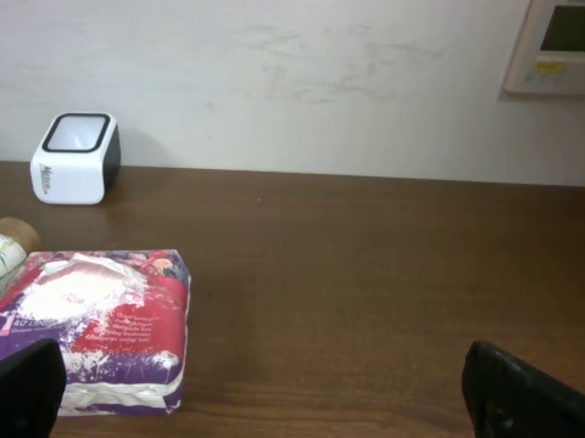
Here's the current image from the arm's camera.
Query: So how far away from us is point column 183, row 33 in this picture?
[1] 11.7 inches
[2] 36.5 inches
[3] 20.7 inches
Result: 3
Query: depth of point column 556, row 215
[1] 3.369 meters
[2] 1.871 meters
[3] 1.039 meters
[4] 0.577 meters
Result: 4
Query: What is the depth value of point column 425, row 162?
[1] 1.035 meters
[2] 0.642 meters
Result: 2
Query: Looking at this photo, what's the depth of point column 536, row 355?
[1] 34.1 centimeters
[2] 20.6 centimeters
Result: 1
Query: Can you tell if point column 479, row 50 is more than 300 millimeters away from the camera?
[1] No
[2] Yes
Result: 2
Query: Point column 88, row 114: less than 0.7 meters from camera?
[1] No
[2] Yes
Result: 2
